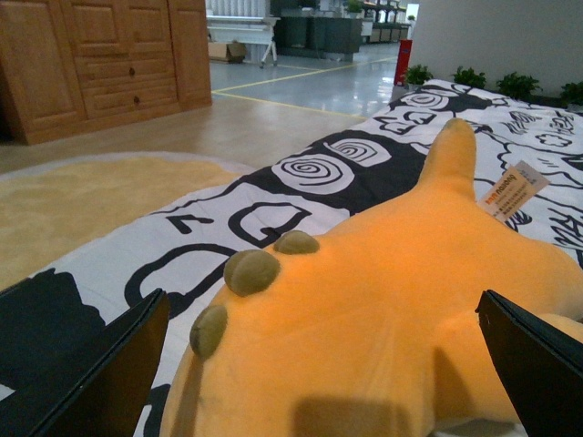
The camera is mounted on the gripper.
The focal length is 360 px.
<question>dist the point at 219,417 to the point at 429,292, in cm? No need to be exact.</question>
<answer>10</answer>
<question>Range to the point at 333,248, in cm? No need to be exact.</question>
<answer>16</answer>
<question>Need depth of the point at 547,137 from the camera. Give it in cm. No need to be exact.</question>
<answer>75</answer>
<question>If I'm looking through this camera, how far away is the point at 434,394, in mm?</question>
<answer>147</answer>
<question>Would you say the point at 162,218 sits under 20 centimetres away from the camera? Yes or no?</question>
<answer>No</answer>
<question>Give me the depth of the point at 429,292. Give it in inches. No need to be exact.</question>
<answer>6</answer>
